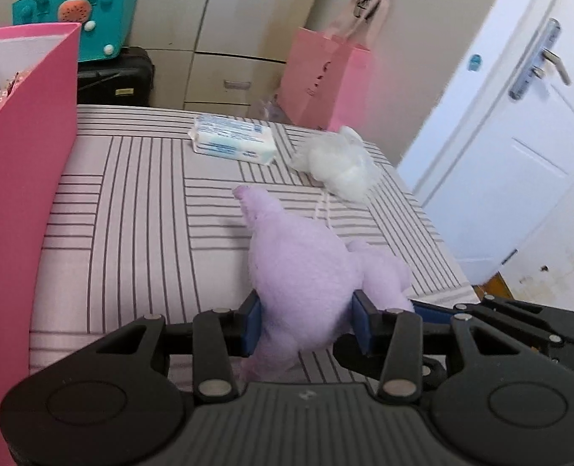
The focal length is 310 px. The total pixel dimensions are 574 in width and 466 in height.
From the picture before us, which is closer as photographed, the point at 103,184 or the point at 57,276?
the point at 57,276

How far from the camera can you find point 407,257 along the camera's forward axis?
0.947 feet

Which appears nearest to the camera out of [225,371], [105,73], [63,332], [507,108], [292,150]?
[225,371]

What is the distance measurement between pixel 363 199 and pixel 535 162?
0.774 metres

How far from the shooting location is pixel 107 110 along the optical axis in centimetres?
28.5

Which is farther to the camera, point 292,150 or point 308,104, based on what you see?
point 308,104

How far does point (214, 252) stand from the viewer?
220mm

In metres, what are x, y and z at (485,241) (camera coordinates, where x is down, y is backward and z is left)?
(0.034, -0.985, -0.723)

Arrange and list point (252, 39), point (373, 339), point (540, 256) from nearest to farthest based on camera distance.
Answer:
point (373, 339)
point (252, 39)
point (540, 256)

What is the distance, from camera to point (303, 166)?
1.006ft

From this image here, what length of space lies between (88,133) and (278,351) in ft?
0.884

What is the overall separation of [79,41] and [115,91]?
1.881 ft

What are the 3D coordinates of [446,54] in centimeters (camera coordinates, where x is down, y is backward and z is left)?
(-33.5, -46.3, -29.6)

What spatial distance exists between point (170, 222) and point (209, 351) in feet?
0.537

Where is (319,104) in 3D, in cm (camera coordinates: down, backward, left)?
(-31.1, -71.6, -7.8)

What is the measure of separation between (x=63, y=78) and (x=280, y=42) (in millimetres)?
950

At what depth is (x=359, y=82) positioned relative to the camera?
64.2 centimetres

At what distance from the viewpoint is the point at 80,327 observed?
0.484 feet

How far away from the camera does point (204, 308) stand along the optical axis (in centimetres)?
18.8

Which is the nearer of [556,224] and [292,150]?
[292,150]

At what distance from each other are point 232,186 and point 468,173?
2.102 feet

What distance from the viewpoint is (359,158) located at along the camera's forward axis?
0.290 meters

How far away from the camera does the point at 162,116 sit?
1.008 ft
